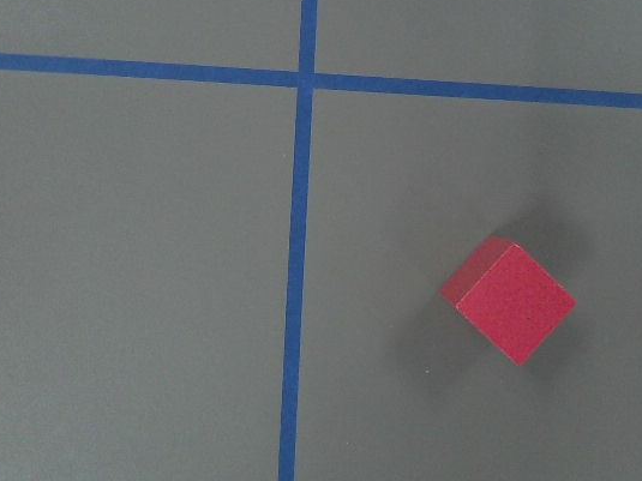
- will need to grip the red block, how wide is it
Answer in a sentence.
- The width across the red block works out to 6.3cm.
